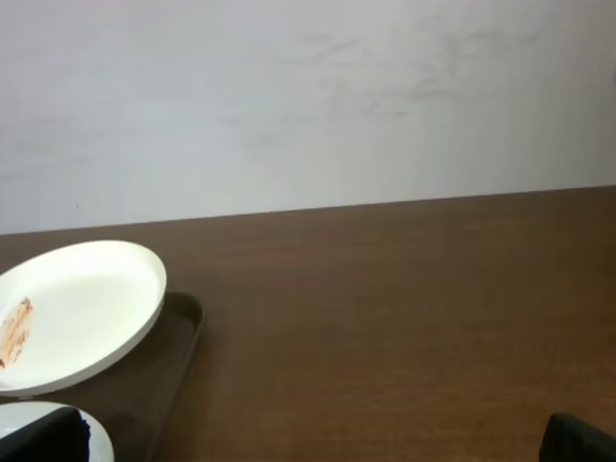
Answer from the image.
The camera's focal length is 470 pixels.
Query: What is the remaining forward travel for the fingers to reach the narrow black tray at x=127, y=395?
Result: ~206 mm
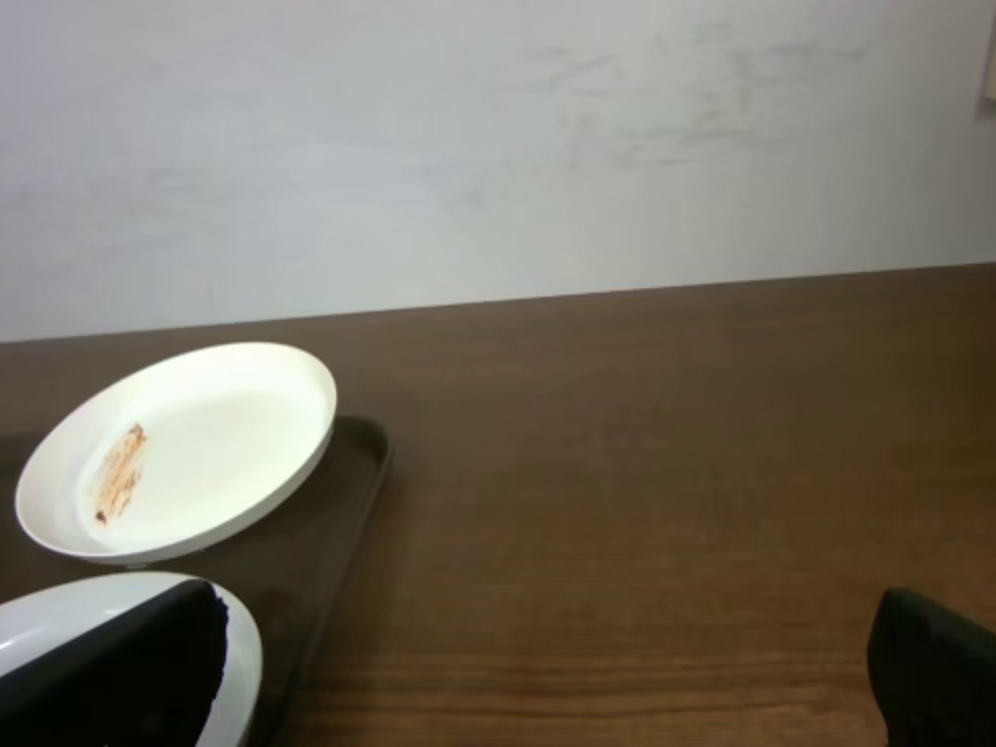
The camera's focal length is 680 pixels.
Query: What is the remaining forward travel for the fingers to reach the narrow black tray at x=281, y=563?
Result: ~206 mm
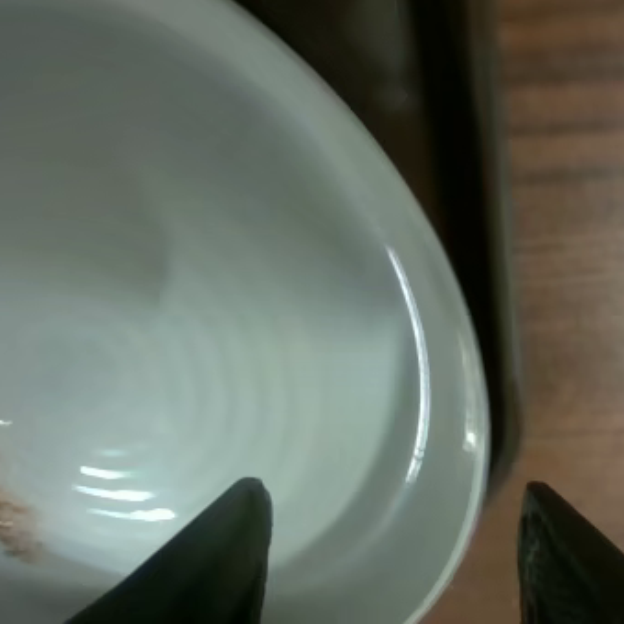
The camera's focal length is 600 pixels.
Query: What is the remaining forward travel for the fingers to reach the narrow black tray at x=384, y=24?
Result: ~50 mm
